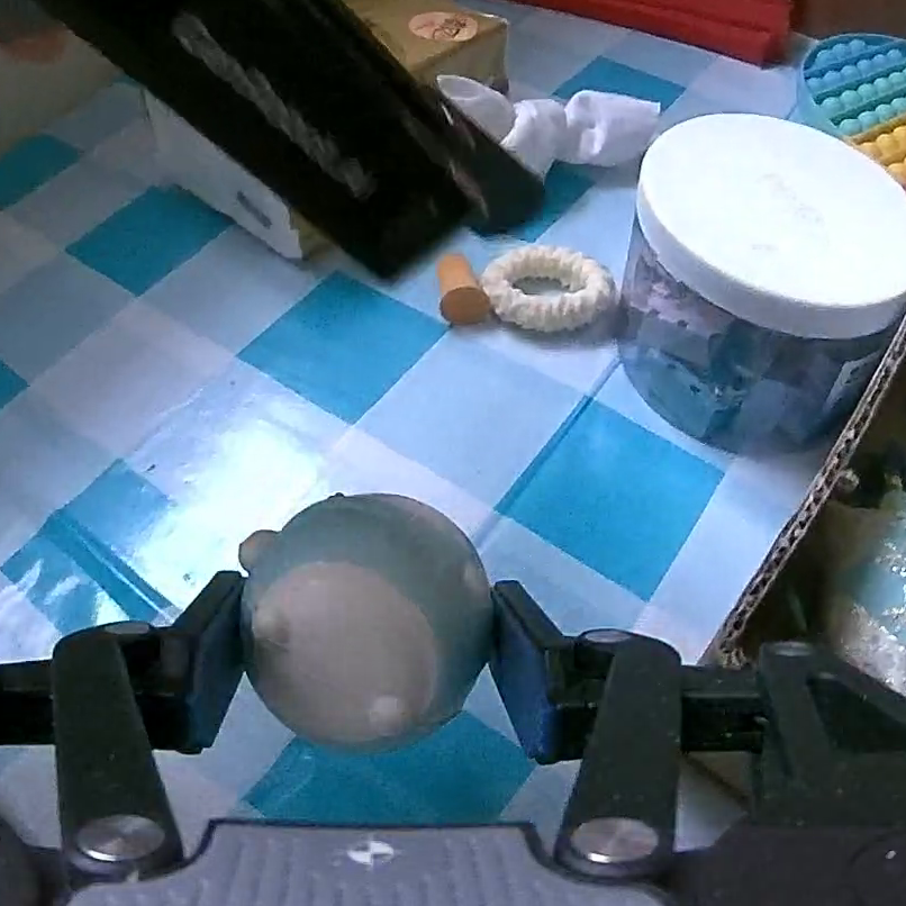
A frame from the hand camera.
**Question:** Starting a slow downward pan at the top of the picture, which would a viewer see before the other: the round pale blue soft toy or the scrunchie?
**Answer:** the scrunchie

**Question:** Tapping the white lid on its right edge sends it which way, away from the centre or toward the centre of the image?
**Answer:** toward the centre

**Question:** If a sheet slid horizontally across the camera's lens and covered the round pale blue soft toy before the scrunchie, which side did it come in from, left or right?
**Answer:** left

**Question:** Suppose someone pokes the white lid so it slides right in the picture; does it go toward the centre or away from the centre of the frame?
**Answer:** away from the centre

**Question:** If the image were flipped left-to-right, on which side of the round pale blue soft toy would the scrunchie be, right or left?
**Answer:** left

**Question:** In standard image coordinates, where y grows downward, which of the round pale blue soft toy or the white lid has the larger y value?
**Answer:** the round pale blue soft toy

